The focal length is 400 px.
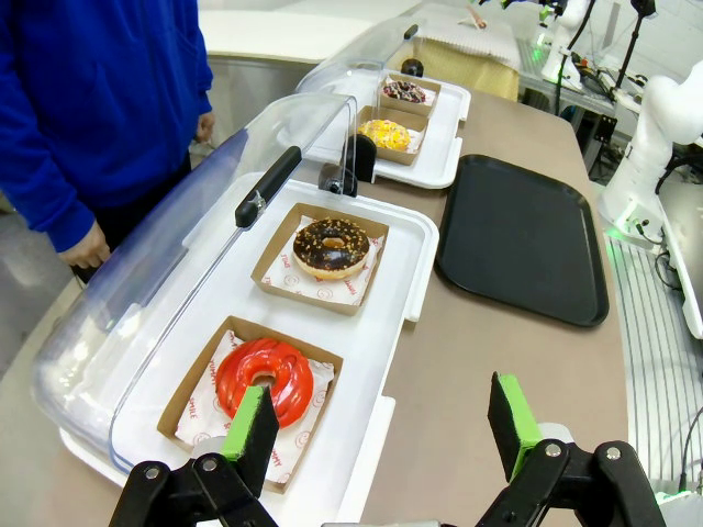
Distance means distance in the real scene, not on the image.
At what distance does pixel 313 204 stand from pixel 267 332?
202 mm

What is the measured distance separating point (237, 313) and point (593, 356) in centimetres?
44.8

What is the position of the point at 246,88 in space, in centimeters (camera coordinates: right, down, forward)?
(-44.3, -76.6, 152.6)

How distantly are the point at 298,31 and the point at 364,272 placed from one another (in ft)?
4.149

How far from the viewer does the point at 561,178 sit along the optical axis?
27.97 inches

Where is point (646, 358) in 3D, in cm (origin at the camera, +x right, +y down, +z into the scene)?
(56.7, 17.1, 60.4)

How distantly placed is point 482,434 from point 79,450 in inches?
15.88

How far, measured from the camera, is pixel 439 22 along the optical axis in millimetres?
1674

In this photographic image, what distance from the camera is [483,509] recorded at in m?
0.317

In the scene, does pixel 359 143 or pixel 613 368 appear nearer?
pixel 613 368

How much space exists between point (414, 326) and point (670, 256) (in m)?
0.773

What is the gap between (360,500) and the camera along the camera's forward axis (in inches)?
11.69

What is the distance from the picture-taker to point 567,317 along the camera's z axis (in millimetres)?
479

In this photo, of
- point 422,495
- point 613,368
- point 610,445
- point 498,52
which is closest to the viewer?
point 610,445

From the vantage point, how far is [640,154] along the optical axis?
732mm

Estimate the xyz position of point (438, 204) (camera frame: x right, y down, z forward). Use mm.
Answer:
(137, -102, 609)

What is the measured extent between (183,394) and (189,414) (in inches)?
0.78

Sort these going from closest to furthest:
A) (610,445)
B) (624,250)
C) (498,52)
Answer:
(610,445) → (624,250) → (498,52)

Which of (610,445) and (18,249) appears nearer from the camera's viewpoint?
(610,445)

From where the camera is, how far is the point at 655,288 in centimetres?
73.1

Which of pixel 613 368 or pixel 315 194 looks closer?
pixel 613 368

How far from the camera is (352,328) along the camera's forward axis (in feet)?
1.446

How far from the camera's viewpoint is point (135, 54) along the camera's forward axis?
46.1 centimetres
